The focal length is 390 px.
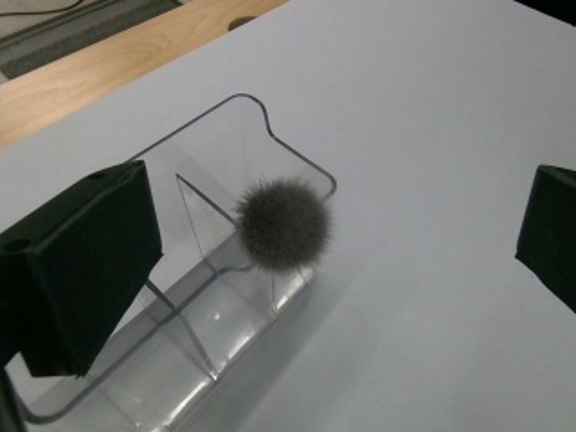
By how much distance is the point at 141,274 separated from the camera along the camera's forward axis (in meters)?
0.09

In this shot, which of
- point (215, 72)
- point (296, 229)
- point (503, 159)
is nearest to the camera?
point (296, 229)

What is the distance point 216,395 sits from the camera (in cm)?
19.9

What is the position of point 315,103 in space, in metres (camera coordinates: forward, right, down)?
(0.325, 0.024, -0.094)

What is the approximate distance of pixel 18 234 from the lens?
64 millimetres

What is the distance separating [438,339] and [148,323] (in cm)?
16.2

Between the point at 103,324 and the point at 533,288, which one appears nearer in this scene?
the point at 103,324

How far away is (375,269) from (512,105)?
0.716ft

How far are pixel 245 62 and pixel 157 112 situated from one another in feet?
0.31

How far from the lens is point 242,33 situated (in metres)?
0.38

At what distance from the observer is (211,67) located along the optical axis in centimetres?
34.8

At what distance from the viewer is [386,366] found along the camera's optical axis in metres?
0.21

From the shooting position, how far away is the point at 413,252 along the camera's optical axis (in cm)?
24.6

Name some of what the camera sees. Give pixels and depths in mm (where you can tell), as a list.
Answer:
- little grey fuzzy ball (283, 222): 106 mm
- clear plastic tray (206, 270)

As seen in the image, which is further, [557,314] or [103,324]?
[557,314]

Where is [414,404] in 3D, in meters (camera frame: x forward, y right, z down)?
(0.196, 0.065, 0.097)

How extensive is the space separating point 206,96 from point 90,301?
0.28 m

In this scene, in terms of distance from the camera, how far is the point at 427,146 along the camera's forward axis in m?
0.30
